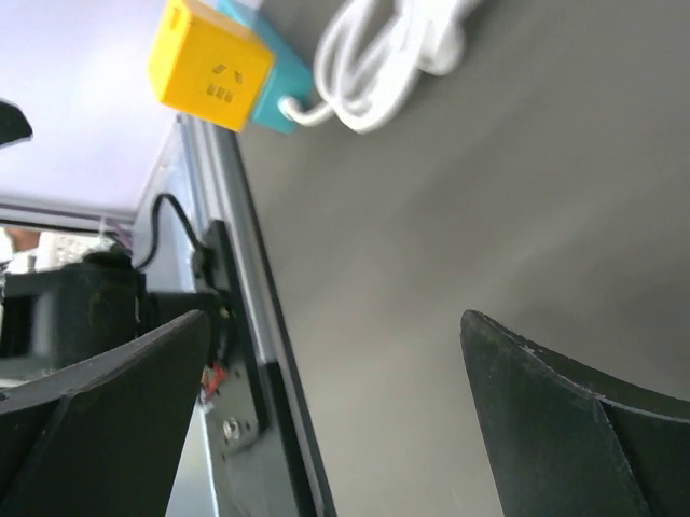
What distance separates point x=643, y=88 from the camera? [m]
0.140

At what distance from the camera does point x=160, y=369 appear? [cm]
10.8

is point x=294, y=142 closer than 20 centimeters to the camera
no

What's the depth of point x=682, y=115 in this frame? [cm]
13.1

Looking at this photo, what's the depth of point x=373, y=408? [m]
0.227

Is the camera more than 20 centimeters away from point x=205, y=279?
yes

